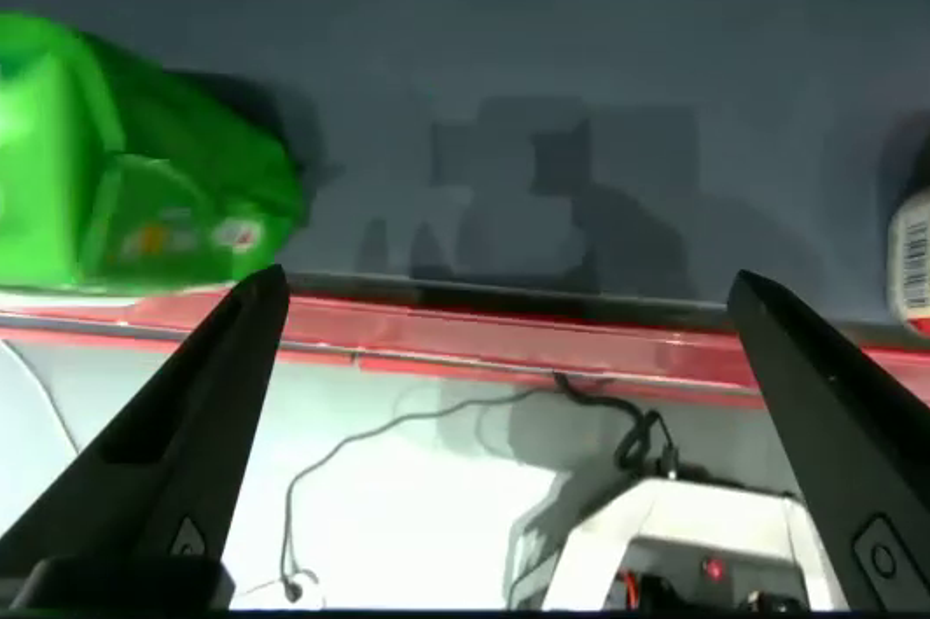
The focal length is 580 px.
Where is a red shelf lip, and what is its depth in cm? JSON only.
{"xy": [686, 364], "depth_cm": 22.5}
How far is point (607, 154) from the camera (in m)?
0.223
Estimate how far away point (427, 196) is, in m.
0.227
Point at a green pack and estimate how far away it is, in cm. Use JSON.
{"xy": [98, 187], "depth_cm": 13.6}
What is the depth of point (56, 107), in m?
0.131
